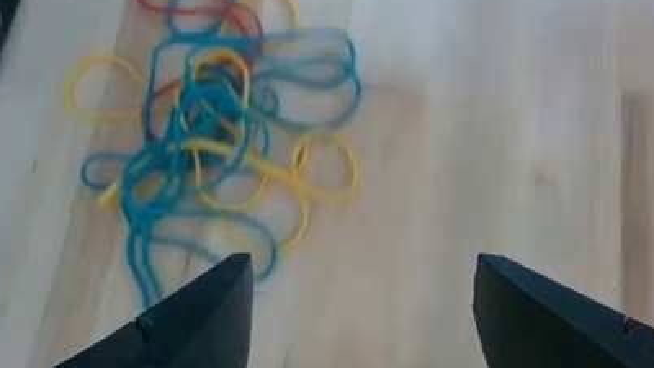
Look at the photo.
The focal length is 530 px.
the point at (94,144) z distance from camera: 10.4 inches.
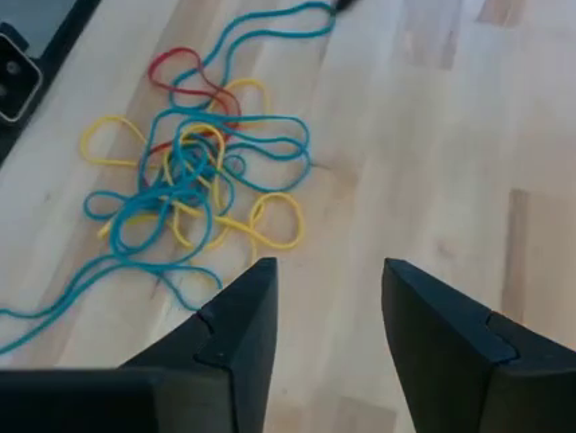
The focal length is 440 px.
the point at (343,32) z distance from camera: 12.3 inches.
